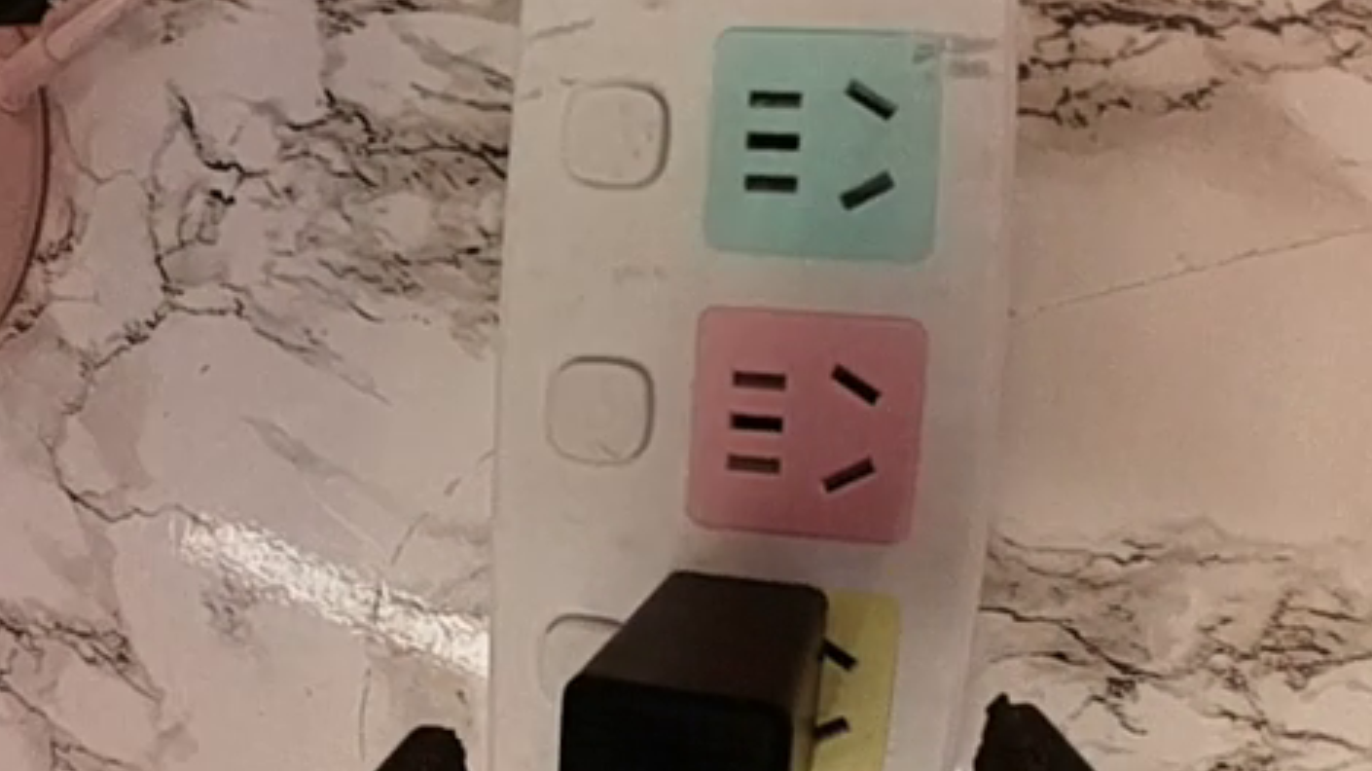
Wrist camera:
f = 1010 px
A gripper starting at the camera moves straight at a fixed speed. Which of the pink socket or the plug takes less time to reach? the plug
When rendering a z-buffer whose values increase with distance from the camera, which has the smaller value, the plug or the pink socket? the plug
